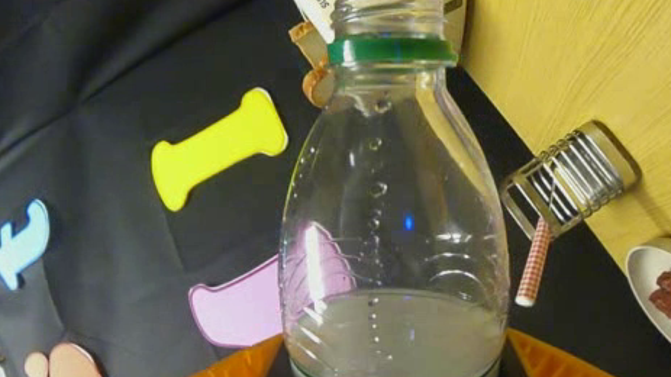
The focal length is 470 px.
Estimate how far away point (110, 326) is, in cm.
74.0
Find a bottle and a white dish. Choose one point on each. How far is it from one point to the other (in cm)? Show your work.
Bottle: at (394, 232), depth ≈ 10.3 cm
White dish: at (664, 254), depth ≈ 36.1 cm
Gap in the image plane ≈ 24.4 cm
Depth gap = 36.1 - 10.3 = 25.8 cm
Total distance = √(gap in the image plane² + depth gap²) = √(24.4² + 25.8²) = 35.5 cm
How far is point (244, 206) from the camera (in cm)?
75.8
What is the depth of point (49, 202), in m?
0.911
